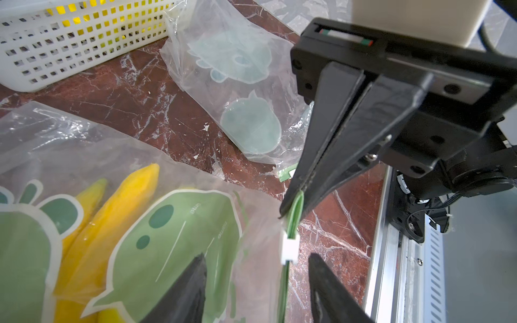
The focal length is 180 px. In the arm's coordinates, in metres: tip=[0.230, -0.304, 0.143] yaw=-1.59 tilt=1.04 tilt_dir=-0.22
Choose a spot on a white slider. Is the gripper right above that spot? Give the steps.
White slider: pixel (289, 248)
Going straight down, the gripper lands at: (221, 269)
Error right in the image ≈ 0.011 m
Error up in the image ≈ 0.005 m
Image right, in the arm's axes = (cos(yaw), sin(yaw)) = (cos(-1.59), sin(-1.59)) = (-0.019, -1.000)
Image up, in the arm's axes = (-sin(yaw), cos(yaw)) = (1.000, -0.019)
Move = error right × image right + error up × image up = 0.011 × (-0.019, -1.000) + 0.005 × (1.000, -0.019) = (0.005, -0.011) m
Goal = tip + move = (0.230, -0.304) + (0.005, -0.011) = (0.235, -0.315) m
Length of the move = √(0.005² + (-0.011)²) = 0.012 m
Lined up (within 0.02 m)? 0.012 < 0.02, so yes
